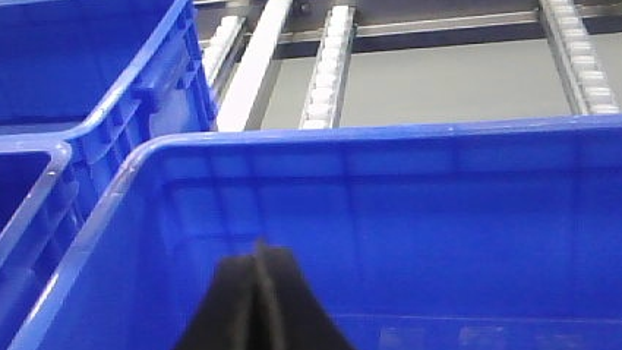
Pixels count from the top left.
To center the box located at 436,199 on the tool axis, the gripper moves 0.122 meters to the right and 0.150 meters down.
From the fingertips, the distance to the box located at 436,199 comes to 0.377 meters.
